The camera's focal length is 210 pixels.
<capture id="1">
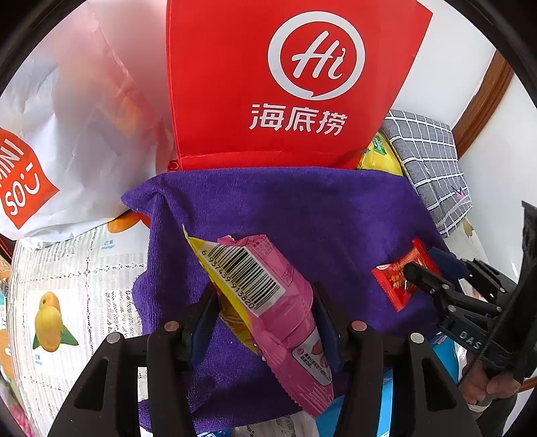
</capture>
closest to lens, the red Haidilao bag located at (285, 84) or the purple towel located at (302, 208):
The red Haidilao bag.
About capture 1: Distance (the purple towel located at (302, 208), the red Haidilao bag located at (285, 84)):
12.9 centimeters.
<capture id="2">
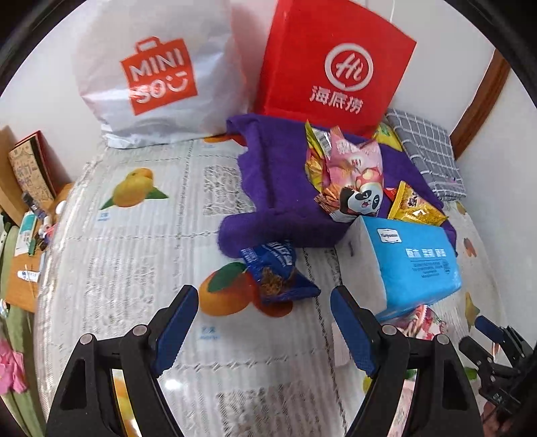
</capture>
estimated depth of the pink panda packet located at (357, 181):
15.1 centimeters.
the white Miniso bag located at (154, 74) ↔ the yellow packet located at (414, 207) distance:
38.3 centimeters.
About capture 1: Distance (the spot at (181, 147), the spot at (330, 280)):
18.4 centimeters.
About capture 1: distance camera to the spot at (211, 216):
19.4 centimeters.
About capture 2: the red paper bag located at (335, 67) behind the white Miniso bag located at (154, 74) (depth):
5.1 centimeters.
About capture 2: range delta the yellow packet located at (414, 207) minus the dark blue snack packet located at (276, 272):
6.2 centimeters.
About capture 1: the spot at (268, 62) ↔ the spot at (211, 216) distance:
14.6 centimeters.
